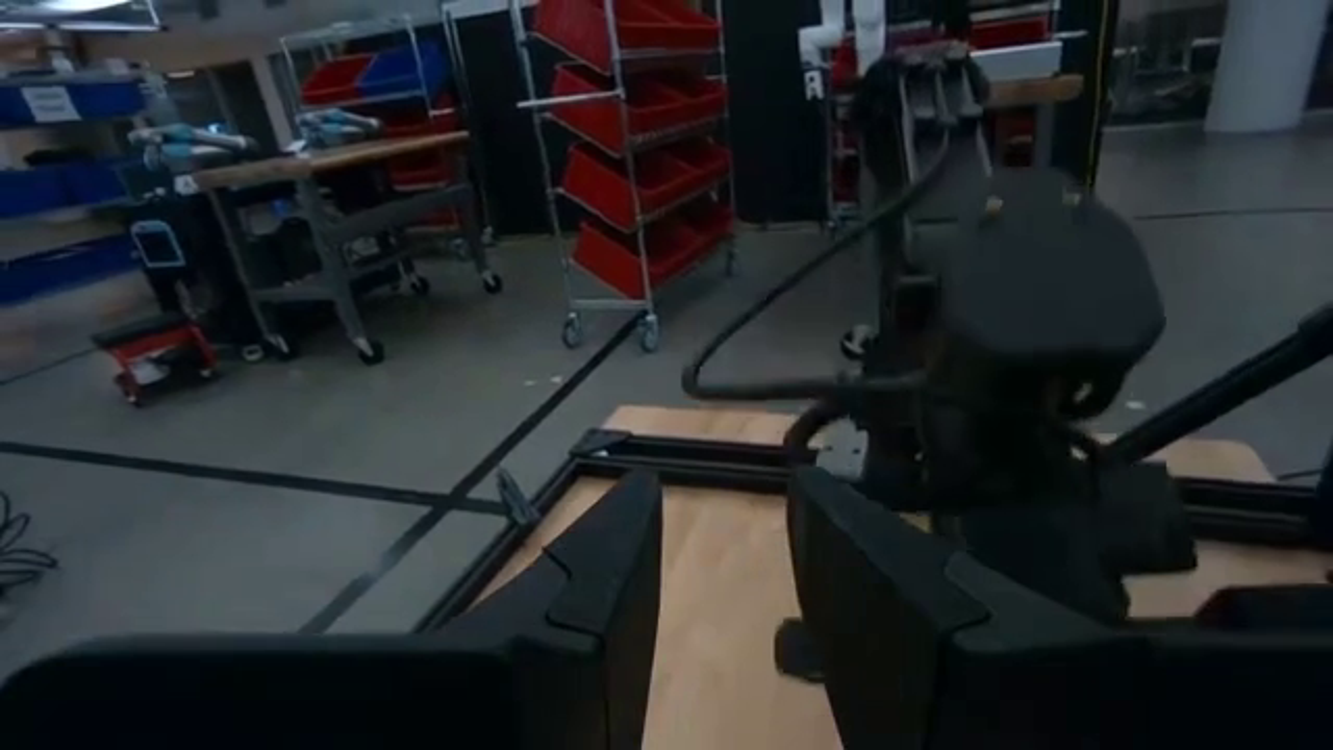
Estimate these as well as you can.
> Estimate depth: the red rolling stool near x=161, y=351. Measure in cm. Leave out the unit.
335.5
